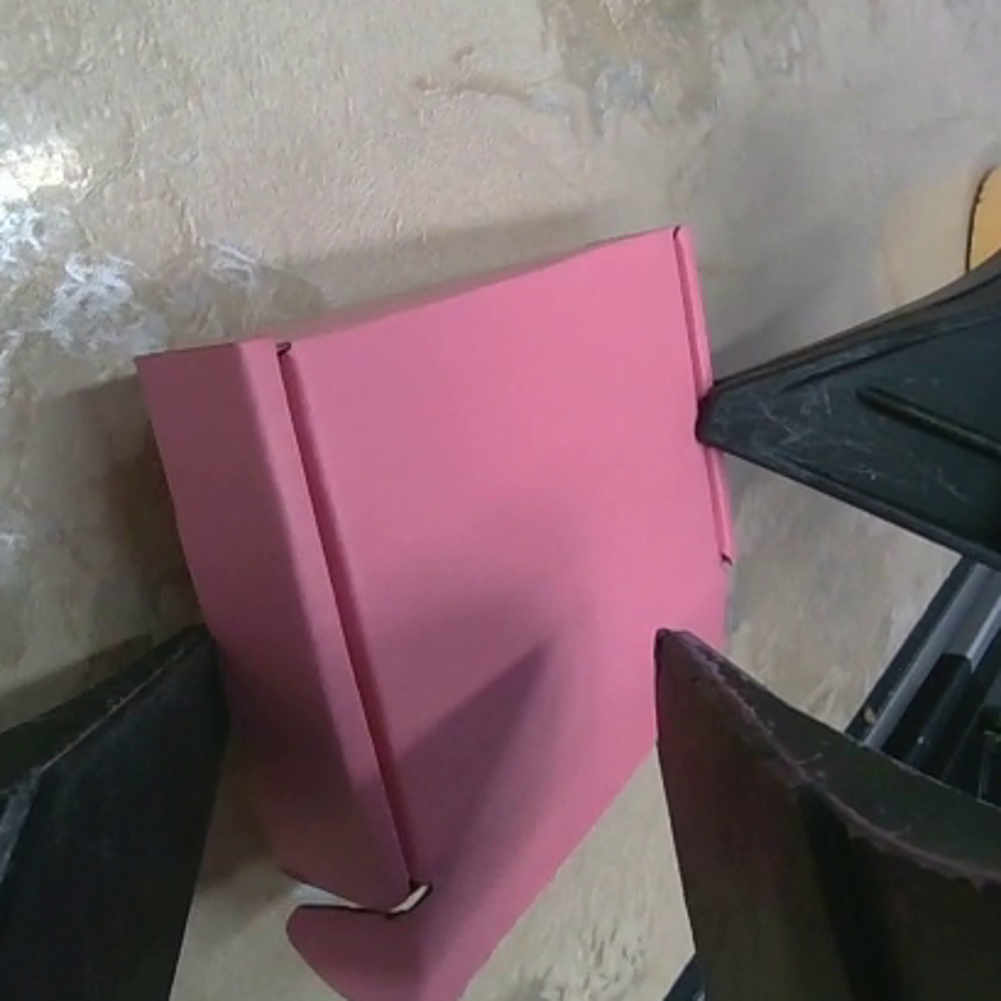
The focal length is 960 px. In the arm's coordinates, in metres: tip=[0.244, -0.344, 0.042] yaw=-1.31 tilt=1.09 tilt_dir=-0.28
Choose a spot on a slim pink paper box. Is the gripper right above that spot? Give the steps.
Slim pink paper box: pixel (453, 500)
Where the gripper would land: (440, 647)
Offset right in the picture ≈ -0.001 m
Offset up in the picture ≈ 0.022 m
Picture right, in the arm's axes = (cos(yaw), sin(yaw)) = (cos(-1.31), sin(-1.31)) = (0.258, -0.966)
Picture up, in the arm's axes = (-sin(yaw), cos(yaw)) = (0.966, 0.258)
Move = offset right * picture right + offset up * picture up = -0.001 * (0.258, -0.966) + 0.022 * (0.966, 0.258) = (0.021, 0.007) m
Target = tip + move = (0.244, -0.344) + (0.021, 0.007) = (0.265, -0.337) m
Distance to move = sqrt(0.021^2 + 0.007^2) = 0.022 m
Lined up (within 0.02 m)? 0.022 >= 0.02, so no
